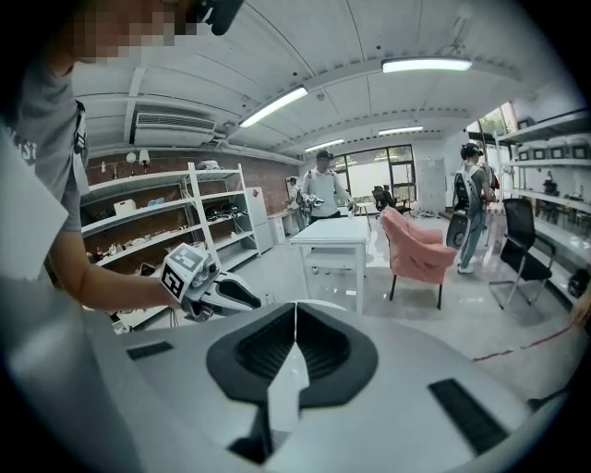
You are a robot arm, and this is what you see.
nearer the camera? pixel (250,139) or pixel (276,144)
Closer: pixel (250,139)

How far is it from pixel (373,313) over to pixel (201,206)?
About 5.6 feet, straight-line.

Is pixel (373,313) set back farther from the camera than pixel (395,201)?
nope

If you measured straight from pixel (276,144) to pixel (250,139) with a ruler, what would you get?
2.1 feet or so.

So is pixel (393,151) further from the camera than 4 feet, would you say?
yep

